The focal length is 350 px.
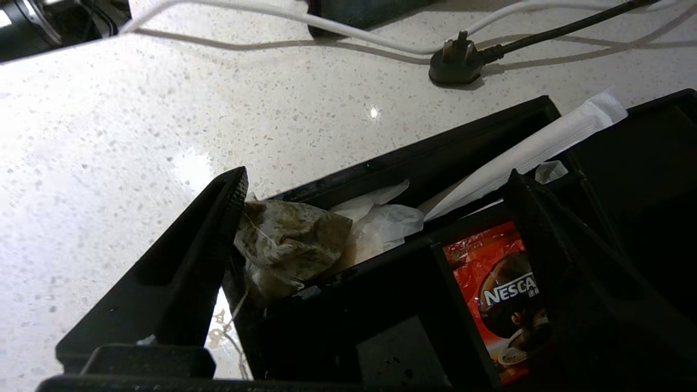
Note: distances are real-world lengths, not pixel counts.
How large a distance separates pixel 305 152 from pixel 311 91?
2.11 inches

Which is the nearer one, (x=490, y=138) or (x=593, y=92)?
(x=490, y=138)

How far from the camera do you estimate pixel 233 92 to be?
0.857ft

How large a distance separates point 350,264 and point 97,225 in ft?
0.58

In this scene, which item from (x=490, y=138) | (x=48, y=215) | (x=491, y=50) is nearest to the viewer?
(x=490, y=138)

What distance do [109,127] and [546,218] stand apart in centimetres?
28.1

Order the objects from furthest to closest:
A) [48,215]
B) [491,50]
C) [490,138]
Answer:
[491,50], [48,215], [490,138]

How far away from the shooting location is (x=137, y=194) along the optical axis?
0.742 feet

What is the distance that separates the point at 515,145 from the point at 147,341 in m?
0.17

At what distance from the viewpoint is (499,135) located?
0.16m

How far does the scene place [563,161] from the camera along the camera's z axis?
6.30 inches

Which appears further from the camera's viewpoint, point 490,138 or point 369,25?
point 369,25

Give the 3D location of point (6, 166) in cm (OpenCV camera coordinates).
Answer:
(-23.6, -2.1, 23.7)

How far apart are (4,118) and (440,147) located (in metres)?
0.31

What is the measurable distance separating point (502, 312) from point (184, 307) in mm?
145

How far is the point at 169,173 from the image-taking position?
0.23 meters

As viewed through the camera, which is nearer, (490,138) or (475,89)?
(490,138)

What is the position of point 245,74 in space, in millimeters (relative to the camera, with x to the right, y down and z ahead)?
(-81, -94, 268)

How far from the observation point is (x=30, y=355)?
0.612ft

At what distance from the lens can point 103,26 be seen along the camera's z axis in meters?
1.02

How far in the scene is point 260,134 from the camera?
246 millimetres

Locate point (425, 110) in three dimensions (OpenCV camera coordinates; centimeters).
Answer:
(5.7, -6.5, 26.6)

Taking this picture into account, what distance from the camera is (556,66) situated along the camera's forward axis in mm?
287
